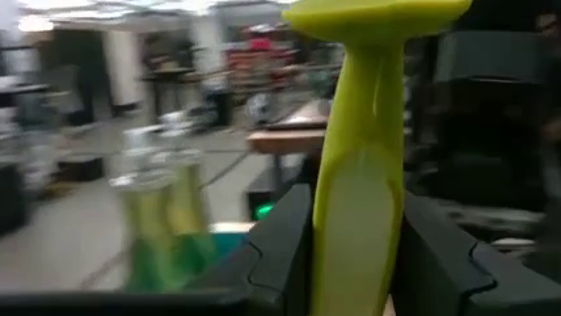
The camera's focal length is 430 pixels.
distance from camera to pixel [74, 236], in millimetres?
3176 millimetres
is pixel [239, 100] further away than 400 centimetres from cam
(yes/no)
yes
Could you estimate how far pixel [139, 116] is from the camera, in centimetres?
531.0 centimetres
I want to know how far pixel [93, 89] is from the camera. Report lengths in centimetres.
498.0 centimetres
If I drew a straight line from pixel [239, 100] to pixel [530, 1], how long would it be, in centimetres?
498.6 centimetres
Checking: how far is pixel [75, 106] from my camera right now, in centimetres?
480.4 centimetres
